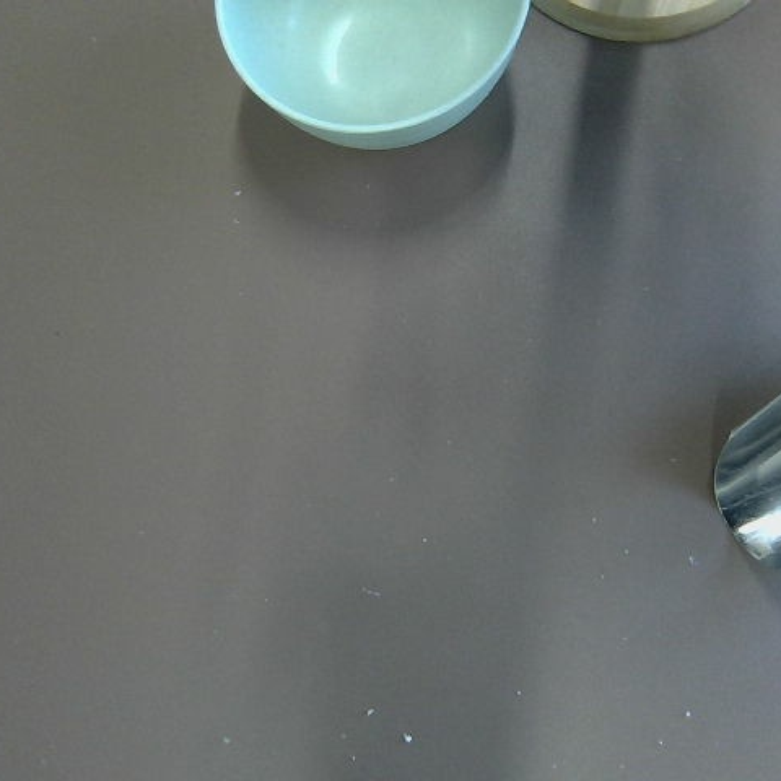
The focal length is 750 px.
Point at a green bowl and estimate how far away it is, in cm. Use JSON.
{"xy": [370, 74], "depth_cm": 36.3}
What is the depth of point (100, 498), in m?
0.35
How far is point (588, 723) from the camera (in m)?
0.32
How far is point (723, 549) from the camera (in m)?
0.32
